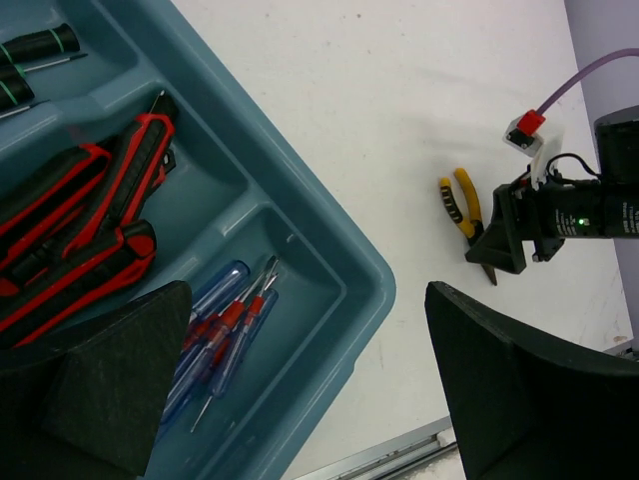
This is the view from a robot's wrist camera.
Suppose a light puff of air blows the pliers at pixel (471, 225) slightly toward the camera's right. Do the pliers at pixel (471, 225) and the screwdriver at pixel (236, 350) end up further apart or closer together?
further apart
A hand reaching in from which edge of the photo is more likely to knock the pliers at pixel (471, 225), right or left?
right
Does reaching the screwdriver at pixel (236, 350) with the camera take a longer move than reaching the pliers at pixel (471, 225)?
no
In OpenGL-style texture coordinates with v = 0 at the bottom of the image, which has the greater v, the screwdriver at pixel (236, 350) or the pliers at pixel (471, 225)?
the pliers
